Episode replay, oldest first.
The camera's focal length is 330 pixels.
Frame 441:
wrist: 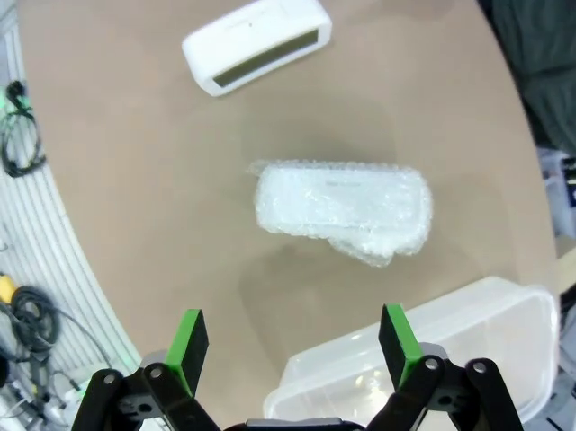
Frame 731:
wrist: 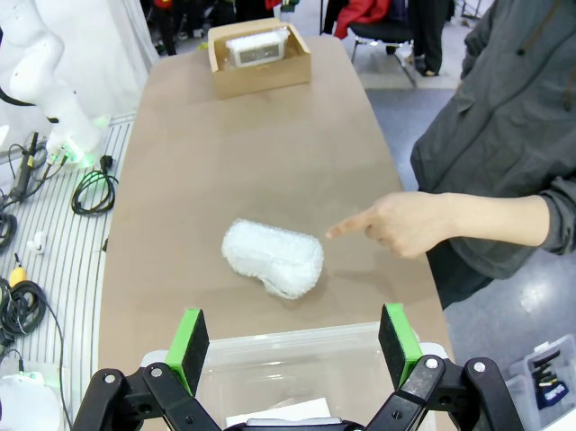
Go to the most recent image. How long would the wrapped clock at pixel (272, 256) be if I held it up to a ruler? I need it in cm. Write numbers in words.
fifteen centimetres
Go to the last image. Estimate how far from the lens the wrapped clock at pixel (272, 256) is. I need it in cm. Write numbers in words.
forty-seven centimetres
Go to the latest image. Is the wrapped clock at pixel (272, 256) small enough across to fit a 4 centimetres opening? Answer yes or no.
no
